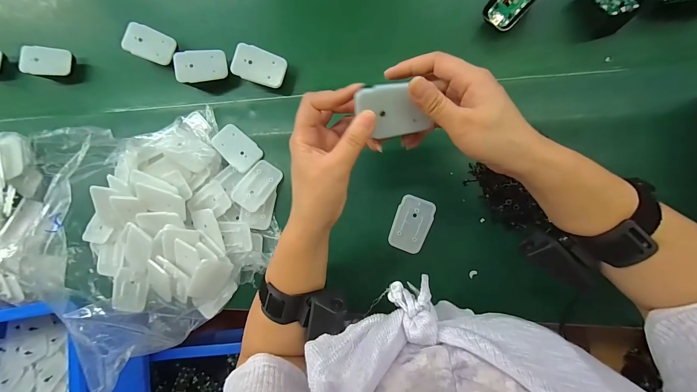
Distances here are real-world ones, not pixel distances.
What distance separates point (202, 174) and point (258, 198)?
8.2 centimetres

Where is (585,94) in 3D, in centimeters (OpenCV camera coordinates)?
(27.8, -11.9, 34.3)

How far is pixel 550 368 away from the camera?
7.65 inches

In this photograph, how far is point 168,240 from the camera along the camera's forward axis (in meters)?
0.39

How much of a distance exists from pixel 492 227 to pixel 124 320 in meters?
0.50

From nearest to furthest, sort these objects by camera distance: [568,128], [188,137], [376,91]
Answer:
[376,91]
[568,128]
[188,137]

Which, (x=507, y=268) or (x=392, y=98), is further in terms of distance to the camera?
(x=507, y=268)

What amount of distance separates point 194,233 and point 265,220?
0.09 metres

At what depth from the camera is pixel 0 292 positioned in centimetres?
43.6

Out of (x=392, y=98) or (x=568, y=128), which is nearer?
(x=392, y=98)

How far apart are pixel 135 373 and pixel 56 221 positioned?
360 mm

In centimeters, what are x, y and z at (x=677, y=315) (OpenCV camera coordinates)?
(24.9, 9.0, 22.2)

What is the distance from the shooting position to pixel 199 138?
406mm

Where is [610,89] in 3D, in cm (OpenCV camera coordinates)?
(30.3, -12.4, 33.9)

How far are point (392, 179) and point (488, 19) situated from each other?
22.9 cm

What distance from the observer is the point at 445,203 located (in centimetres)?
37.6

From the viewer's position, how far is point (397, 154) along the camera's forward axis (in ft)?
1.24

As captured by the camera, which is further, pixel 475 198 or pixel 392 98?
pixel 475 198

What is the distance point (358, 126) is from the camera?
239 mm

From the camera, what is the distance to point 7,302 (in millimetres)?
440

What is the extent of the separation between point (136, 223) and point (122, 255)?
0.07 meters

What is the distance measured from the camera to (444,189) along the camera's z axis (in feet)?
1.23

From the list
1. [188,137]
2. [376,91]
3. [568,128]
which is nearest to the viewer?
[376,91]
